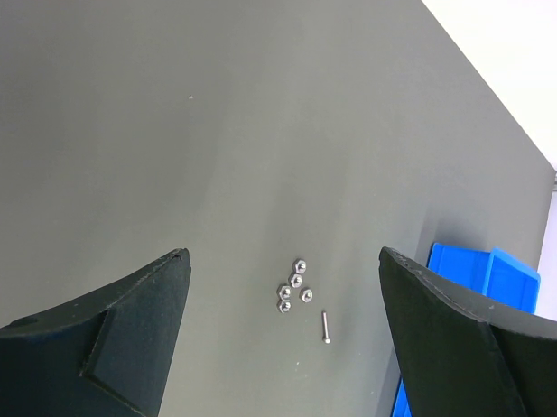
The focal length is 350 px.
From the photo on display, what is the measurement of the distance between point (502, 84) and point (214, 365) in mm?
607

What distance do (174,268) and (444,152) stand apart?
0.490 metres

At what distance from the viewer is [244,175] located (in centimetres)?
31.9

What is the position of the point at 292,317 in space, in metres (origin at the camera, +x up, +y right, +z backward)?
(-0.113, 0.015, -0.365)

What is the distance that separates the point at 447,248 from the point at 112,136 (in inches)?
17.50

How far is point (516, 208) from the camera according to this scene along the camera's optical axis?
68.9 centimetres

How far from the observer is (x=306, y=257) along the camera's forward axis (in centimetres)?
37.1

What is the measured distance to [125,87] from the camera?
25.6 centimetres

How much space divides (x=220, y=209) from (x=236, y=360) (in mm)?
143

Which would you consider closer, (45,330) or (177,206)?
(45,330)

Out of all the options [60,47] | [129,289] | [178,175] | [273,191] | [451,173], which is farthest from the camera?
[451,173]

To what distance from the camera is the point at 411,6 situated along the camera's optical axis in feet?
1.458

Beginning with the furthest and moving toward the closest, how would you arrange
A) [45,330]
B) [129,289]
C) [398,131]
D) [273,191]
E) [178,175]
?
1. [398,131]
2. [273,191]
3. [178,175]
4. [129,289]
5. [45,330]

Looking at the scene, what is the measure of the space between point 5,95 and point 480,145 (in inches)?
24.50

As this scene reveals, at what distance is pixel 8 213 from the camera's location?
22.1 cm

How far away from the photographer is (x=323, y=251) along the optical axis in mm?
385

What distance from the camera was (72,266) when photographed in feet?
0.799

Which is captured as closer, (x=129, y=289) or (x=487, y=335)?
(x=487, y=335)

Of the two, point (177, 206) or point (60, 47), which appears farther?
point (177, 206)

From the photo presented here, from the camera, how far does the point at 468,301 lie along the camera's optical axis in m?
0.087

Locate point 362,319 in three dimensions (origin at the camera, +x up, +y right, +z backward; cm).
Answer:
(-13.7, 10.3, -43.2)

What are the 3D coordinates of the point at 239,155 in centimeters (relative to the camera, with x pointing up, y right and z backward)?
(4.7, -3.5, -31.5)

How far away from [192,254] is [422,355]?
0.226 m
